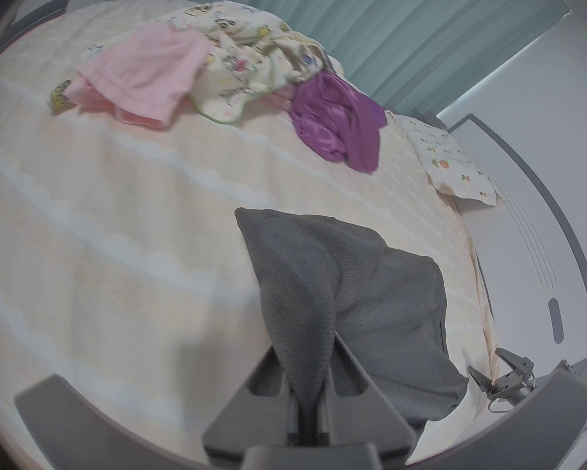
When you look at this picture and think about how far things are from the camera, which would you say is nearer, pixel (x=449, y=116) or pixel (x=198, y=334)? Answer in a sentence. Weighing pixel (x=449, y=116) against pixel (x=198, y=334) for camera distance, the nearer is pixel (x=198, y=334).
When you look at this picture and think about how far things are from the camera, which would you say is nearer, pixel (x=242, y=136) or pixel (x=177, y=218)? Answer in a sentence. Weighing pixel (x=242, y=136) against pixel (x=177, y=218) for camera distance, the nearer is pixel (x=177, y=218).
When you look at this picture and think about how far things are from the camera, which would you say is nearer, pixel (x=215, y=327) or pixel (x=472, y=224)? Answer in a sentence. Weighing pixel (x=215, y=327) against pixel (x=472, y=224) for camera distance, the nearer is pixel (x=215, y=327).
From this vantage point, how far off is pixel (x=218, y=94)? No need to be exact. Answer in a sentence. From the viewpoint of this photo, pixel (x=218, y=94) is 0.16 m away.
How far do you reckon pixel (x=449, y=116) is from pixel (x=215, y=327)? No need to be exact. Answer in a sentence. Between pixel (x=449, y=116) and pixel (x=215, y=327), the distance is 1.73 m.
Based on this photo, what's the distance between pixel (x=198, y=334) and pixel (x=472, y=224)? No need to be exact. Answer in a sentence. Pixel (x=198, y=334) and pixel (x=472, y=224) sit about 1.01 m from each other.
